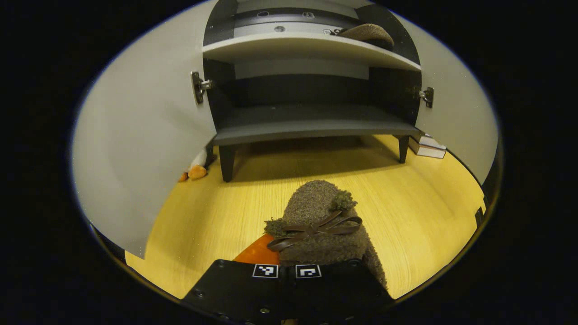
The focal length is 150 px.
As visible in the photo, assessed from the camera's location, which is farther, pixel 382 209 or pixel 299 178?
pixel 299 178

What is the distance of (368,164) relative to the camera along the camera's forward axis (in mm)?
283

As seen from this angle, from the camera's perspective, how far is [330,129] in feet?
0.633

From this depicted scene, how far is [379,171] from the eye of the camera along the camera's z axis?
261mm

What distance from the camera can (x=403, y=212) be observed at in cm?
17.2

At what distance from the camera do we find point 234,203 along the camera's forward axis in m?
0.233

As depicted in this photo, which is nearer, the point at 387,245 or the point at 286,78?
the point at 387,245

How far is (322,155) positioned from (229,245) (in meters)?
0.274

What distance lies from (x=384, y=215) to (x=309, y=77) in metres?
0.385

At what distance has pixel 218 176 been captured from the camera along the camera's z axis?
291 millimetres

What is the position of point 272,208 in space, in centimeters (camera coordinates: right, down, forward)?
(-2.7, 7.9, 21.9)

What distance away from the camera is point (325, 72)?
29.8cm

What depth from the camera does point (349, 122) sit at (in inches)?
8.49

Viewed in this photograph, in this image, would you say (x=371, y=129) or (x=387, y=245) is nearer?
(x=387, y=245)

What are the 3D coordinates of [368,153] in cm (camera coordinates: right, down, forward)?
(19.4, -3.1, 31.5)

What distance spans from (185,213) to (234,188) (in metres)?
0.119

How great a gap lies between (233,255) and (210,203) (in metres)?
0.125

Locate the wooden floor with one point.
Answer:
(429, 212)
